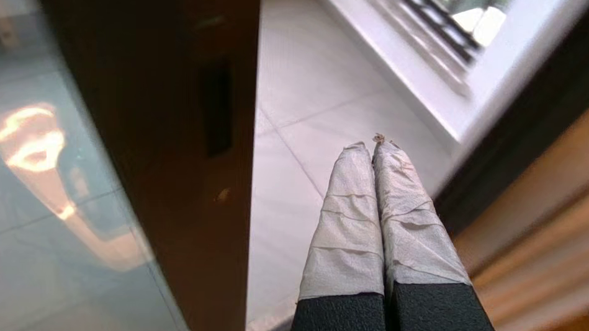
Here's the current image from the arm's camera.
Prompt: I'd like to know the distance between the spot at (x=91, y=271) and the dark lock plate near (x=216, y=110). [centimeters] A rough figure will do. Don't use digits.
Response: One hundred thirty centimetres.

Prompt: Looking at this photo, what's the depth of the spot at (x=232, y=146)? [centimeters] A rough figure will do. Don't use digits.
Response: Twenty-six centimetres.

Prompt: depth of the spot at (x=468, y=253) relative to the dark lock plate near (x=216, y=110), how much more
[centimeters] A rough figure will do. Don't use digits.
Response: Seventy-eight centimetres.

